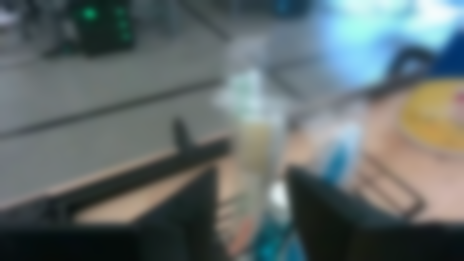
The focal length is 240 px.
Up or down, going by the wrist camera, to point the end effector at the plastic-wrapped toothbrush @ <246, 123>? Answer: Up
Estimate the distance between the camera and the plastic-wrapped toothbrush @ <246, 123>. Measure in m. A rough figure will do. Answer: 0.10 meters
